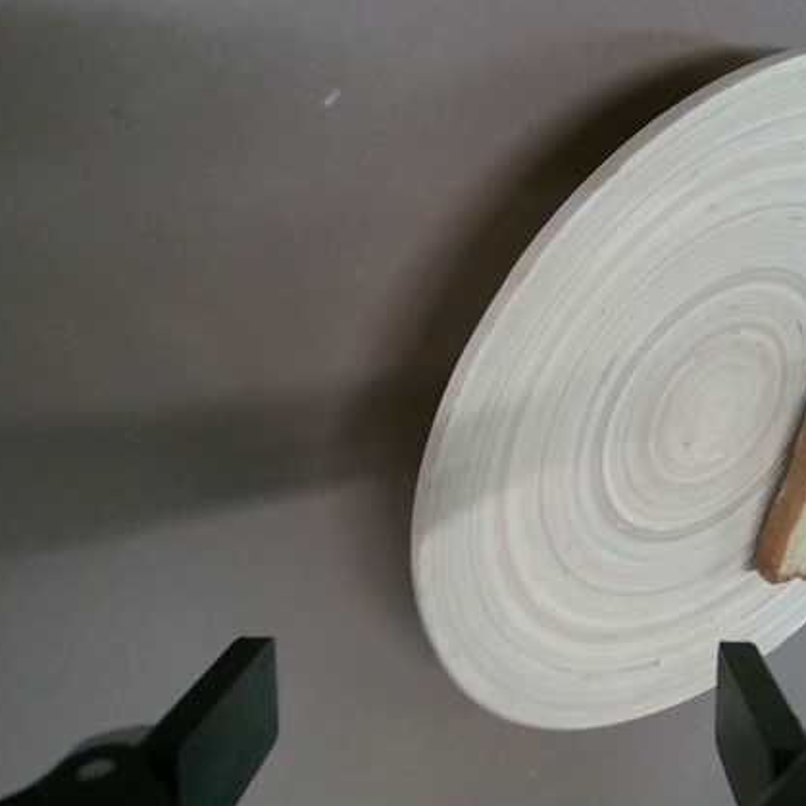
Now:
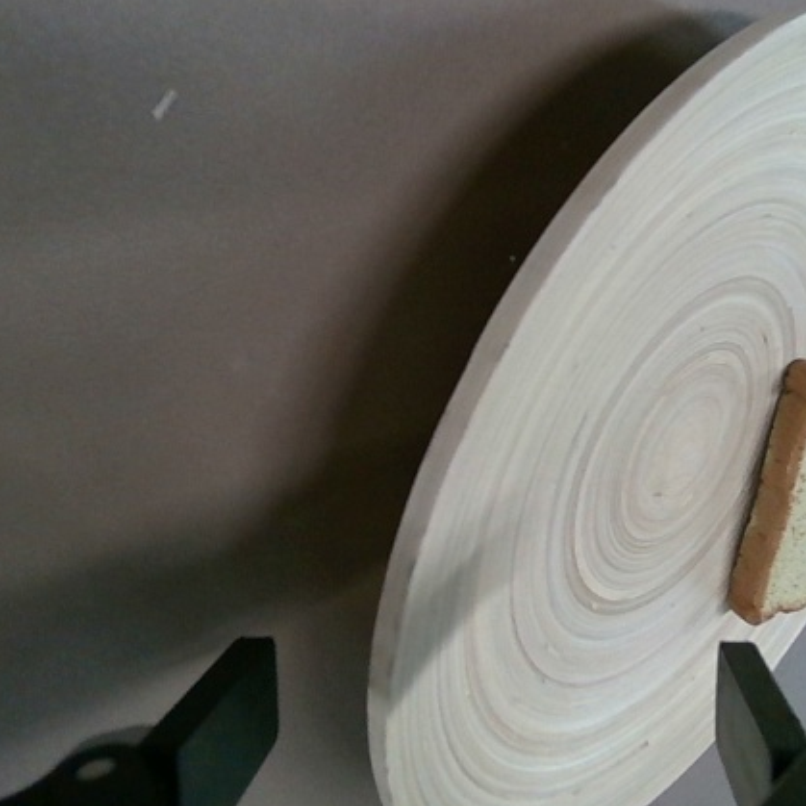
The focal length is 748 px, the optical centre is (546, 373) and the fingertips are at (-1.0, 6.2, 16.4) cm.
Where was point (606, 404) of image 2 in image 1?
[636, 353]
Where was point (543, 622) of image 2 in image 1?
[569, 522]
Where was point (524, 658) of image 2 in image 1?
[548, 546]
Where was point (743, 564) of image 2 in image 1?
[768, 529]
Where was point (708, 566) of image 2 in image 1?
[736, 524]
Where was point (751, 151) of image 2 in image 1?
[769, 159]
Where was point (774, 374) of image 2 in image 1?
out of view
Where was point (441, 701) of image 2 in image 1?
[471, 547]
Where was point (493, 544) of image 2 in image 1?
[525, 436]
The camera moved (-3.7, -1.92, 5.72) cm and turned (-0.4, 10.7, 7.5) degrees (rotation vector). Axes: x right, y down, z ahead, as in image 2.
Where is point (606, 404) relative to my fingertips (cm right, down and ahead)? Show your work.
Same point in image 1: (636, 353)
Lens distortion: small
Without the rotation = (636, 353) rotated by (0.4, -10.7, -7.5) degrees = (492, 345)
Disparity in x = 492 - 606 = -114 px
Pixels from centre = 492 - 546 = -54 px
Depth = (focal length * move right - pixels from centre * move ahead) / disparity = (748 * (-3.7) - (-54) * 5.72) / (-114) = (-2767.6 - (-308.88)) / (-114) = -2458.72 / (-114) = 21.6 cm
Right of the camera = (x - centre x) * depth / focal length = (606 - 546) * 21.6 / 748 = 1.7 cm
Down from the camera = (y - centre y) * depth / focal length = (404 - 373) * 21.6 / 748 = 0.9 cm
Offset = (right, down, depth) - fingertips = (1.7, 0.9, 21.6) - (-1.0, 6.2, 16.4) = (2.7, -5.3, 5.2) cm
Would the fingertips close on that exact spot? no
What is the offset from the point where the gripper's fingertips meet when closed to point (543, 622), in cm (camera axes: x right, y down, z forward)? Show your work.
Same point in image 1: (569, 522)
Lens distortion: small
Without the rotation = (569, 522) rotated by (0.4, -10.7, -7.5) degrees = (448, 523)
Disparity in y = 523 - 622 = -99 px
Pixels from centre = 523 - 373 = 150 px
Depth = (focal length * move down - pixels from centre * move ahead) / disparity = (748 * (-1.92) - 150 * 5.72) / (-99) = (-1436.16 - 858) / (-99) = -2294.16 / (-99) = 23.2 cm
Right of the camera = (x - centre x) * depth / focal length = (543 - 546) * 23.2 / 748 = -0.1 cm
Down from the camera = (y - centre y) * depth / focal length = (622 - 373) * 23.2 / 748 = 7.7 cm
Offset = (right, down, depth) - fingertips = (-0.1, 7.7, 23.2) - (-1.0, 6.2, 16.4) = (0.9, 1.5, 6.8) cm
Would the fingertips close on that exact spot? no
